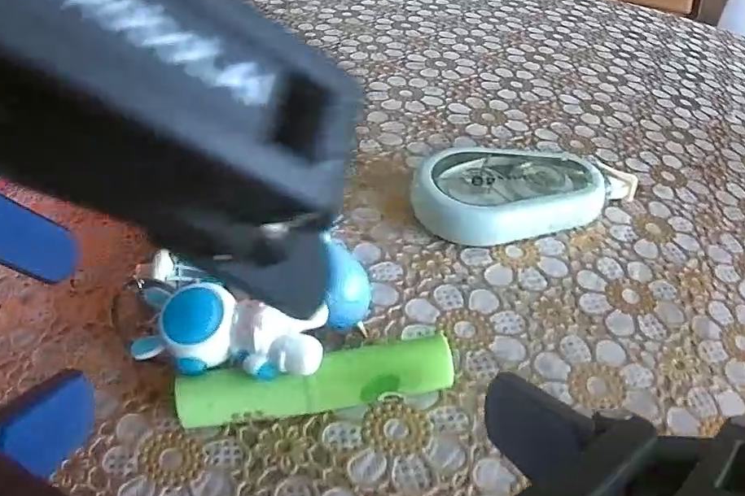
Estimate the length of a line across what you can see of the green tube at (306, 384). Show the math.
Actual size ≈ 8.0 cm
Opposite edges: (176, 405), (452, 361)
Size in the image = sqrt((452 - 176)^2 + (405 - 361)^2) = 279 px
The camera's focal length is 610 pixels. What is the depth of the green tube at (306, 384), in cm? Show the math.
Distance = focal length * actual size / size in the image = 610 * 8.0 / 279 = 17.5 cm
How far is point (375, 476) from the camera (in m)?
0.16
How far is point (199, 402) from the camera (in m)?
0.17
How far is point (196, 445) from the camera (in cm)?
17.1
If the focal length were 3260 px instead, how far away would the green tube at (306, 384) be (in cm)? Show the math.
Distance = focal length * actual size / size in the image = 3260 * 8.0 / 279 = 93.5 cm
